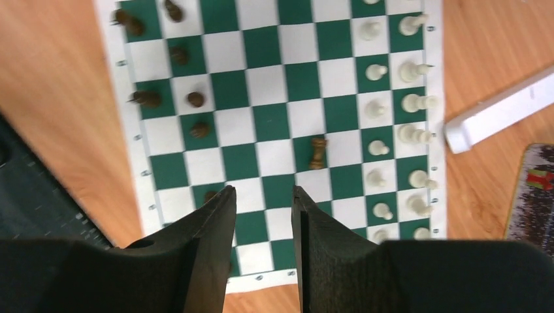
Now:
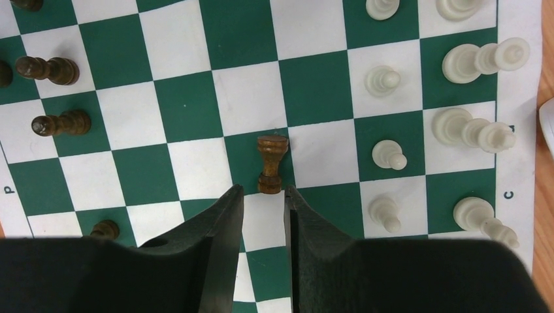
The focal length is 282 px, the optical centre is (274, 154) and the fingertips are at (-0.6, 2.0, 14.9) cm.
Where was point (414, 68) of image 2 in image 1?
[389, 104]
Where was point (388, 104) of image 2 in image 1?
[376, 122]
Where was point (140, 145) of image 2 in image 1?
[239, 143]
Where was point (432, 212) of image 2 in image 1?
[399, 178]
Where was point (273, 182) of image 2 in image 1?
[319, 163]
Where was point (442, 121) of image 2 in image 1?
[402, 131]
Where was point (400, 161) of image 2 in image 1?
[385, 150]
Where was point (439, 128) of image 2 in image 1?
[401, 134]
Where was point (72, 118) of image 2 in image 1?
[196, 127]
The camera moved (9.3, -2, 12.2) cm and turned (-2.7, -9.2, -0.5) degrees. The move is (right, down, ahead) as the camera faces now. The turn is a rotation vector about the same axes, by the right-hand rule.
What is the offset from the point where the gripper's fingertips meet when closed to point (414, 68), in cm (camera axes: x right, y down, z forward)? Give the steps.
In image 1: (389, 104)
Lens distortion: small
Corrected for the turn = (389, 104) rotated by (2.7, 9.2, 0.5) degrees = (448, 87)
Shift in x = 448 − 414 = 34 px
Pixels from centre = 448 − 274 = 174 px
Depth = (focal length × move right − pixels from centre × move ahead) ÷ shift = (282 × 9.3 − 174 × 12.2) ÷ 34 = (2622.6 − 2122.8) ÷ 34 = 499.8 ÷ 34 = 14.7 cm
Right of the camera ≈ 7.4 cm
Down from the camera ≈ -4.6 cm
From the fingertips = (right, down, depth) − fingertips = (7.4, -4.6, 14.7) − (-0.6, 2.0, 14.9) = (8.0, -6.6, -0.2) cm
If I closed now, would that point be between the fingertips? no
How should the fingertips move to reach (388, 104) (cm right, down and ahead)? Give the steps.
In image 1: (376, 122)
Lens distortion: small
Corrected for the turn = (376, 122) rotated by (2.7, 9.2, 0.5) degrees = (432, 107)
Shift in x = 432 − 388 = 44 px
Pixels from centre = 432 − 274 = 158 px
Depth = (focal length × move right − pixels from centre × move ahead) ÷ shift = (282 × 9.3 − 158 × 12.2) ÷ 44 = (2622.6 − 1927.6) ÷ 44 = 695 ÷ 44 = 15.8 cm
Right of the camera = (x − centre x) × depth ÷ focal length = (388 − 274) × 15.8 ÷ 282 = 6.4 cm
Down from the camera = (y − centre y) × depth ÷ focal length = (104 − 154) × 15.8 ÷ 282 = -2.8 cm
From the fingertips = (right, down, depth) − fingertips = (6.4, -2.8, 15.8) − (-0.6, 2.0, 14.9) = (7.0, -4.8, 0.9) cm
If I closed now, would that point be between the fingertips? no
